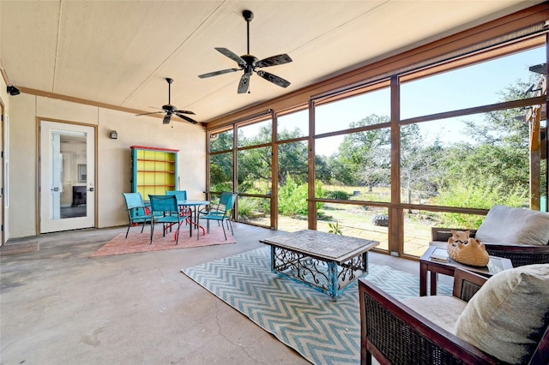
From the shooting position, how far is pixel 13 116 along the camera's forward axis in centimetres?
455

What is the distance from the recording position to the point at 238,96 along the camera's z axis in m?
5.22

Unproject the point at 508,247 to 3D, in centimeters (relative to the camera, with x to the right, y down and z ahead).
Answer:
(196, 54, 195)

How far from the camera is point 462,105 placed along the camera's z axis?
10.00 ft

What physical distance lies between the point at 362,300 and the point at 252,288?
4.81ft

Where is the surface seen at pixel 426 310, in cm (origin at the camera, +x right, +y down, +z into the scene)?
(83, 70, 127)

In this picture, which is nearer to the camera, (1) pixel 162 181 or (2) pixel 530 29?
(2) pixel 530 29

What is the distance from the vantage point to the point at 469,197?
3.02 metres

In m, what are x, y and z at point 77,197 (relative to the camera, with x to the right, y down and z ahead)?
(-4.47, 0.34, 5.30)

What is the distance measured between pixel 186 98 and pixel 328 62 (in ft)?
10.6

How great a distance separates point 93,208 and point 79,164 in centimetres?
104

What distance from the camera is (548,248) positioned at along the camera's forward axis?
1856mm

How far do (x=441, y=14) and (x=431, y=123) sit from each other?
1303 mm

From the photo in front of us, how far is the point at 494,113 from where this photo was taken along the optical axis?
2863 mm

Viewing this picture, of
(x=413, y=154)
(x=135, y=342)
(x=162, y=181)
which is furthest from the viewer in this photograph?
(x=162, y=181)

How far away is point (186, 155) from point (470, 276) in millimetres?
6965

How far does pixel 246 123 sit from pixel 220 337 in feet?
17.3

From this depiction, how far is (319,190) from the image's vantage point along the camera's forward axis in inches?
181

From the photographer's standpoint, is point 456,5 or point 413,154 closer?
point 456,5

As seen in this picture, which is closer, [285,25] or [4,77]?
[285,25]

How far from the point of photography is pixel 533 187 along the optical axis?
2646 mm

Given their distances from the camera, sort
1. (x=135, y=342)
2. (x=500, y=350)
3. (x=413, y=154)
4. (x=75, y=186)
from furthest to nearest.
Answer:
1. (x=75, y=186)
2. (x=413, y=154)
3. (x=135, y=342)
4. (x=500, y=350)

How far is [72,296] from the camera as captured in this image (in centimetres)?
229
